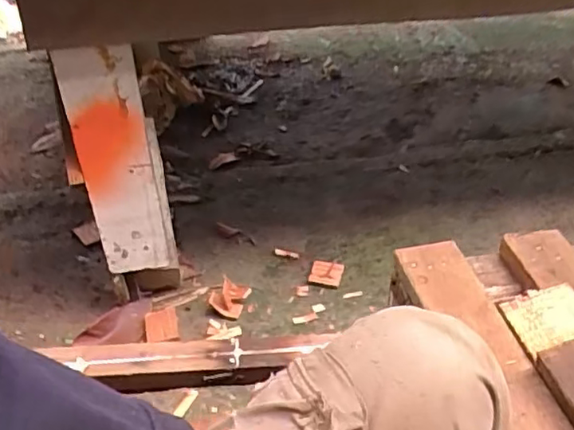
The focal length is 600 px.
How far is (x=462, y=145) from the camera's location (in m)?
1.568

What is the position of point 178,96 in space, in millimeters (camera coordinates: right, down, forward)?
(-282, -307, 1560)

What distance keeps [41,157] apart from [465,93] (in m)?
1.174

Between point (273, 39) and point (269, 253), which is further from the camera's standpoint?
point (273, 39)

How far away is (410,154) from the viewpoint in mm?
1571

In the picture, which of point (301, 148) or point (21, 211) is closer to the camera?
point (21, 211)

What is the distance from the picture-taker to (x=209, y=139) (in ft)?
5.202

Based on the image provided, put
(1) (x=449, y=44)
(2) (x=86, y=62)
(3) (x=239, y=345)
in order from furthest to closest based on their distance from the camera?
(1) (x=449, y=44), (3) (x=239, y=345), (2) (x=86, y=62)

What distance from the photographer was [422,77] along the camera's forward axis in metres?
1.961

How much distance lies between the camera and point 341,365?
12.97 inches

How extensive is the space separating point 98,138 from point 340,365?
0.623 meters

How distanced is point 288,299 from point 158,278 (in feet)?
0.788

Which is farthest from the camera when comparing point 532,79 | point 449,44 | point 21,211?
point 449,44

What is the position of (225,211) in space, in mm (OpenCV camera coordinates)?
(-136, -8, 1327)

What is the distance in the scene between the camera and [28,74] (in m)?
1.856

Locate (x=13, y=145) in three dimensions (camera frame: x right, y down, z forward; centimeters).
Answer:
(-69.4, -17.7, 152.4)

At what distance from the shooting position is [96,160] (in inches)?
34.38

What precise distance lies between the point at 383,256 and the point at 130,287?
482 millimetres

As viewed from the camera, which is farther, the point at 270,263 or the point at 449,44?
the point at 449,44

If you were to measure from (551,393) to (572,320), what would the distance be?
0.069 metres

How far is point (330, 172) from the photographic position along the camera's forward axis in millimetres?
1467

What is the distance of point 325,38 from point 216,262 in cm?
114.3

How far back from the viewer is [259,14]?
2.206 ft
